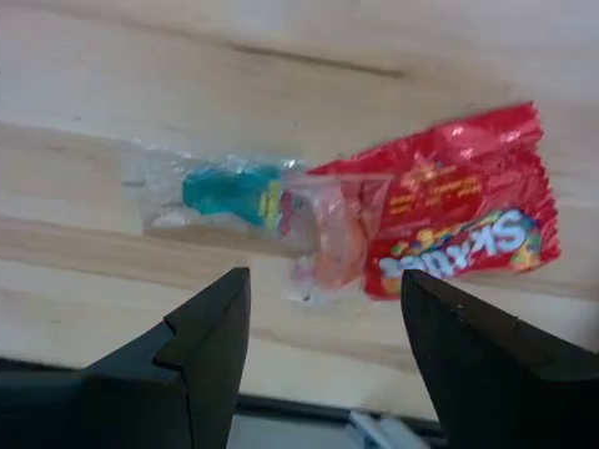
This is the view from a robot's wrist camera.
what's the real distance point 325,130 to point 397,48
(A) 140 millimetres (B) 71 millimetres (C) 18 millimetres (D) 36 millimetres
D
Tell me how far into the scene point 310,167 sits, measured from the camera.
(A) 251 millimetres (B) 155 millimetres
B
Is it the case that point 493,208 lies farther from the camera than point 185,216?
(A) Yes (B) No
B
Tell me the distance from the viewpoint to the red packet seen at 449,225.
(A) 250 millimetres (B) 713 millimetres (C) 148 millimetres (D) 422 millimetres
C
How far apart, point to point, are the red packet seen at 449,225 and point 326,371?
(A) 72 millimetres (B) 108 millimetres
B
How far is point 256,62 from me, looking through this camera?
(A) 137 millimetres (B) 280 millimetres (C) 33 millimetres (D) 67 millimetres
A
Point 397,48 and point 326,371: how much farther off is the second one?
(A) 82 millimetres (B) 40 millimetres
A
